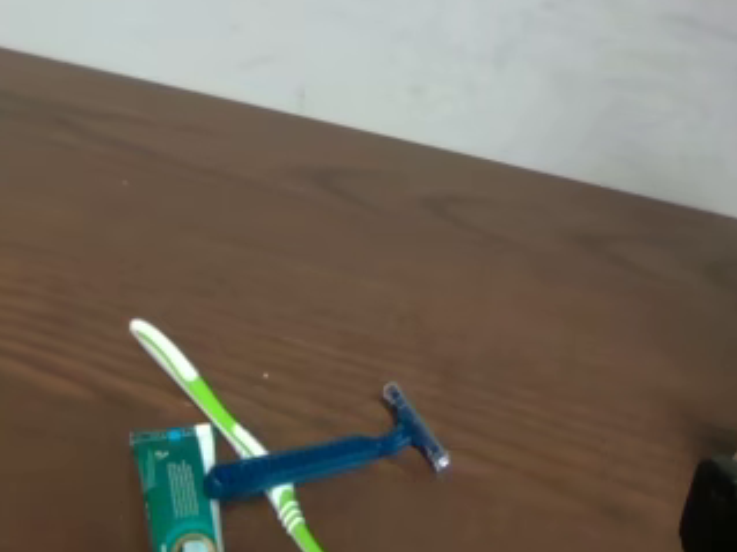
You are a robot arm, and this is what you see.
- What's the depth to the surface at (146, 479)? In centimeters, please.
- roughly 27.9 centimeters
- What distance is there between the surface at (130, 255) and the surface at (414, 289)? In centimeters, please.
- roughly 16.4 centimeters
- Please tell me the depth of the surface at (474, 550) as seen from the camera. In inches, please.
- roughly 12.0 inches
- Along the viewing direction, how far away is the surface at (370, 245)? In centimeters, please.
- roughly 47.5 centimeters
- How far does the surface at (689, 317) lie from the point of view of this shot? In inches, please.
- roughly 19.4 inches
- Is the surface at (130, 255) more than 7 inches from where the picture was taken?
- yes
